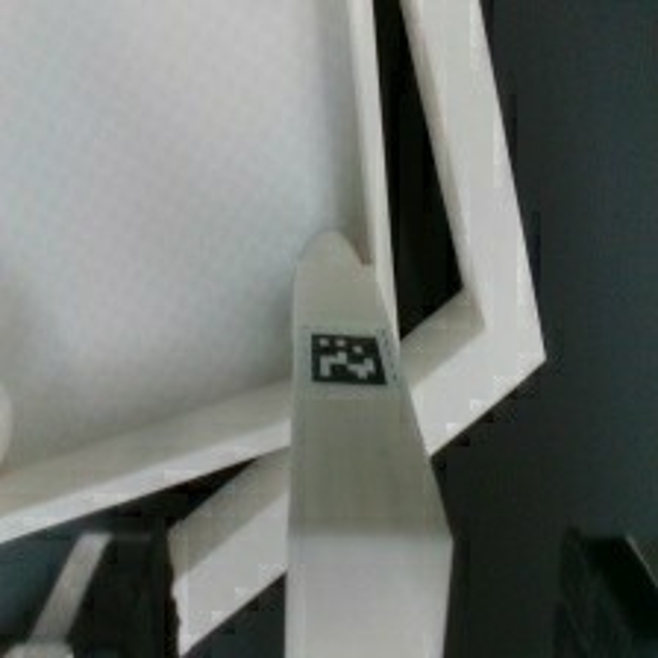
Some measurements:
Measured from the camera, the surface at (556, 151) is 20.6 cm away.
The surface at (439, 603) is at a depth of 8.9 cm.
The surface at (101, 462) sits 20.7 cm from the camera.
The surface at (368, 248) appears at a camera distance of 20.2 cm.
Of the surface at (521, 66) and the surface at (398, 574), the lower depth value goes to the surface at (398, 574).
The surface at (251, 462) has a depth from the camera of 22.1 cm.
